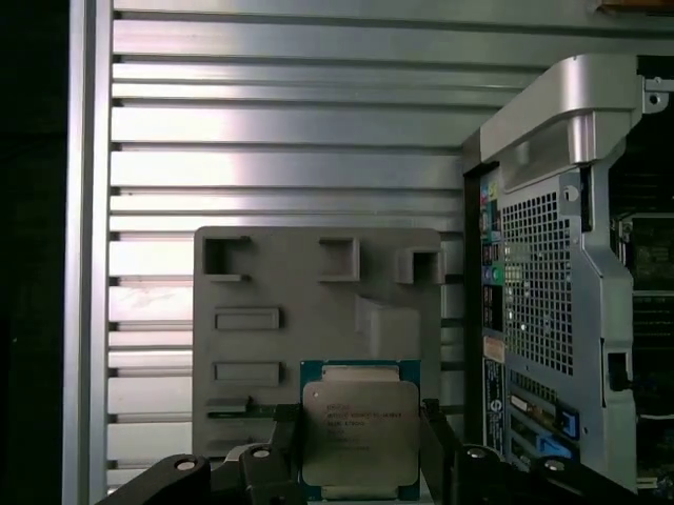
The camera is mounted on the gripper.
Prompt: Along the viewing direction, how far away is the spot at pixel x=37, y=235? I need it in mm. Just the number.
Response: 1178

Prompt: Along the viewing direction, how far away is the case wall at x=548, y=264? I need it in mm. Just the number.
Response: 265

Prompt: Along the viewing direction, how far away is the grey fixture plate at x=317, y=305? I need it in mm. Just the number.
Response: 368

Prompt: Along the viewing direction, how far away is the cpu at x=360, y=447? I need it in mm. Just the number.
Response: 150

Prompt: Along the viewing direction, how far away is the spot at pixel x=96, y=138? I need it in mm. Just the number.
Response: 368

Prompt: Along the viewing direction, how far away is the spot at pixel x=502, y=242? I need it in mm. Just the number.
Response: 329

